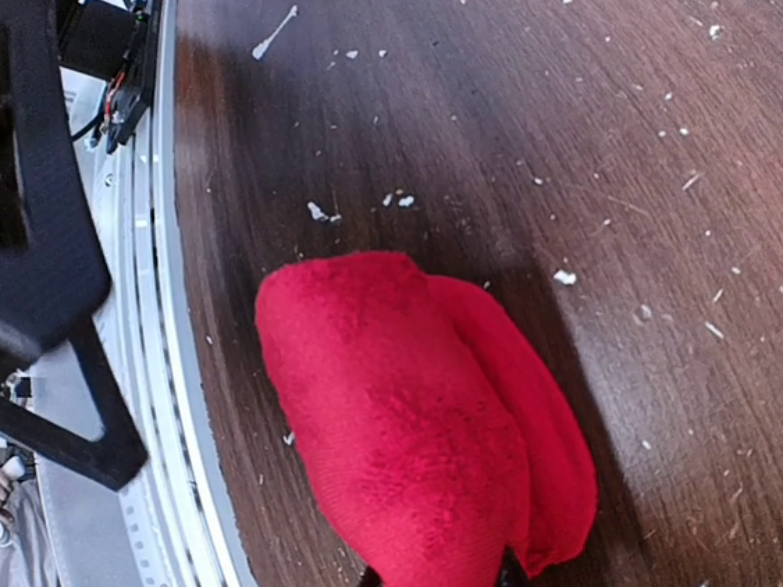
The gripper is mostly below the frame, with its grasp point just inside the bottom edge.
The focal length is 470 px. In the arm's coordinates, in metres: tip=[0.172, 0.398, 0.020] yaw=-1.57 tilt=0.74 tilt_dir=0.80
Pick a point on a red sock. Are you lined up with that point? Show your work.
Red sock: at (442, 449)
Going straight down, the gripper lands at: (482, 543)
Gap right in the picture ~ 0.012 m, after correcting for the viewing angle (in raw pixels, the point is left of the landing spot)
Gap up in the picture ~ 0.031 m
Picture right, in the arm's axes = (cos(yaw), sin(yaw)) = (cos(-1.57), sin(-1.57)) = (0.001, -1.000)
Picture up, in the arm's axes = (-sin(yaw), cos(yaw)) = (1.000, 0.001)
Move = gap right * picture right + gap up * picture up = 0.012 * (0.001, -1.000) + 0.031 * (1.000, 0.001) = (0.031, -0.012) m
Goal = tip + move = (0.172, 0.398) + (0.031, -0.012) = (0.203, 0.386) m
Distance to move = sqrt(0.031**2 + (-0.012)**2) = 0.033 m
Lined up (within 0.02 m)? 0.033 >= 0.02, so no
